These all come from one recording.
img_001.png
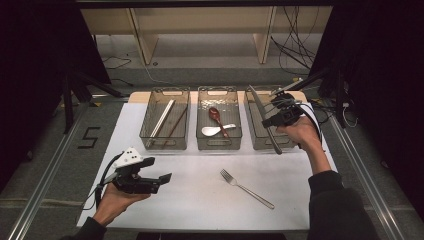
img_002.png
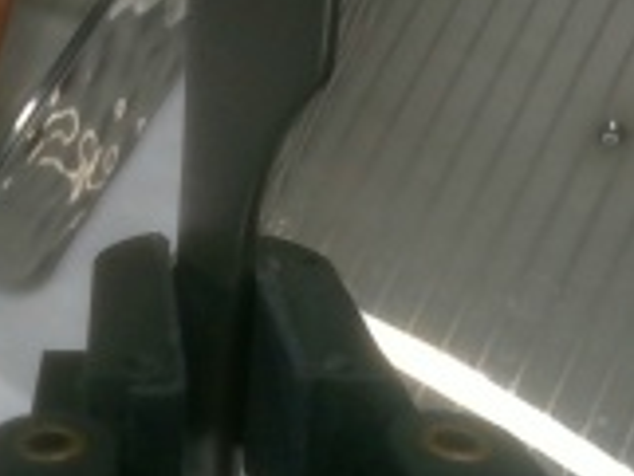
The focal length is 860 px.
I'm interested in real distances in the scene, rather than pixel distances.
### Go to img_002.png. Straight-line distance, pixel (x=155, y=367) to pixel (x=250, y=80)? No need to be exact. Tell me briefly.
That's roughly 3 centimeters.

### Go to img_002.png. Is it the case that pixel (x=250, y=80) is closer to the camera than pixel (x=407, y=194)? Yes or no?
Yes

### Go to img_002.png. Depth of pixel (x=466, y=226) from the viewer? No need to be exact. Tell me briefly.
The camera is 26 centimeters from pixel (x=466, y=226).

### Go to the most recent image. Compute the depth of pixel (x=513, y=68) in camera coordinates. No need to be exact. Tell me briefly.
About 27 centimeters.

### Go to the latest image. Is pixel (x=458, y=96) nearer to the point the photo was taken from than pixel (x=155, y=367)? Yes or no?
No

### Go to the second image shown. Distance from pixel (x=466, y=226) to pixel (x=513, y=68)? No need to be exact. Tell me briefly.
It comes to 5 centimeters.

